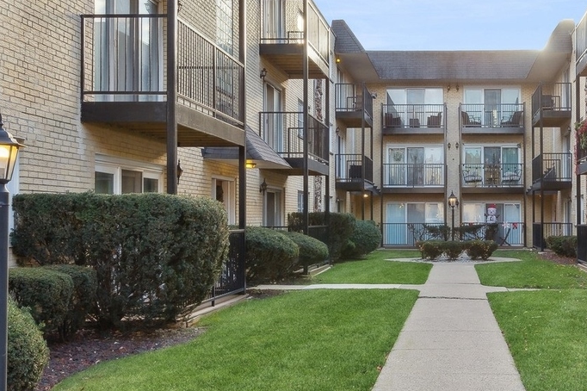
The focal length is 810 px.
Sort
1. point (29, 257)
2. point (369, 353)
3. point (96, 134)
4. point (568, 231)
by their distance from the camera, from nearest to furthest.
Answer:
point (369, 353), point (29, 257), point (96, 134), point (568, 231)

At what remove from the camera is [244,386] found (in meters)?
6.64

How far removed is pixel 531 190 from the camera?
32581 millimetres

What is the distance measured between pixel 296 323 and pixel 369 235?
16987 millimetres

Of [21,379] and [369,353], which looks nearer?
[21,379]

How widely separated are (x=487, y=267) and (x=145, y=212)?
1325 cm

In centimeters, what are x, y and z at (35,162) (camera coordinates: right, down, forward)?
(-295, -41, 1017)

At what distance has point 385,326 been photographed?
31.7 feet

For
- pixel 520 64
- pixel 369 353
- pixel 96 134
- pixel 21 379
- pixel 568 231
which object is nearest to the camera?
pixel 21 379

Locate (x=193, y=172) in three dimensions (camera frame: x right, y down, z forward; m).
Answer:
(-1.79, -0.44, 15.63)

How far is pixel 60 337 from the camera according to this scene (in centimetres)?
930

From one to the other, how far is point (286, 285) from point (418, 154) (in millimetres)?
22441

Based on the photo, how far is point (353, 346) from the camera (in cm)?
826

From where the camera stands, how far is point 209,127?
40.9ft

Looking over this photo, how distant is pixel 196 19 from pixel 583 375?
11566 millimetres

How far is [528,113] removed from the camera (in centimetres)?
3487

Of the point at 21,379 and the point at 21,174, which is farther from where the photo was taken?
the point at 21,174

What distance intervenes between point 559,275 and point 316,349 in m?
10.9

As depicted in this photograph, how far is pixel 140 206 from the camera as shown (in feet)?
30.3

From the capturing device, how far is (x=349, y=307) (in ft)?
38.1

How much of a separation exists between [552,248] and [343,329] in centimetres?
2047

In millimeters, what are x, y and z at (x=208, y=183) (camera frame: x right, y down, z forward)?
(-1611, -250, 16671)

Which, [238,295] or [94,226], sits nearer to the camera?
[94,226]
